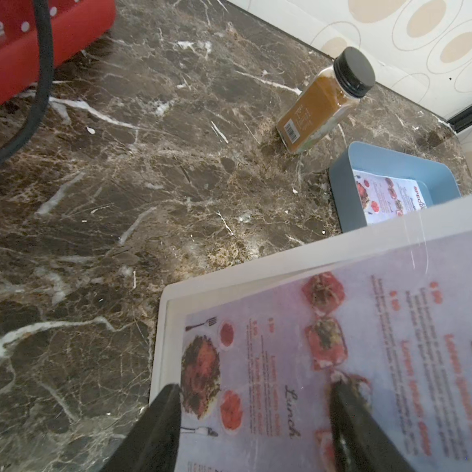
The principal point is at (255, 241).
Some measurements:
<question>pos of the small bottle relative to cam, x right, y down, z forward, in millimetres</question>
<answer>78, -136, 263</answer>
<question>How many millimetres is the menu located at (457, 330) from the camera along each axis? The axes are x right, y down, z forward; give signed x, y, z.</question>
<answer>56, 22, 75</answer>
